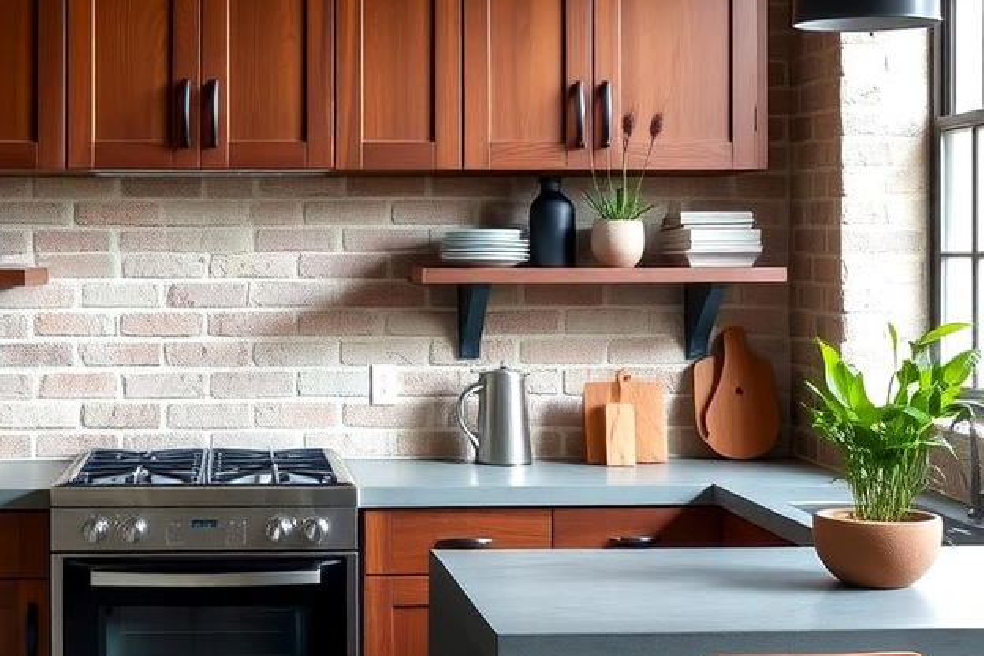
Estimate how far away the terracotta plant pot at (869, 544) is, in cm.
286.9
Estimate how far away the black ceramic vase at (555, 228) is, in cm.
492.2
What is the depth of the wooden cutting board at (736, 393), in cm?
516.0
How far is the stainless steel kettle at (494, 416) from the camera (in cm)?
494.9
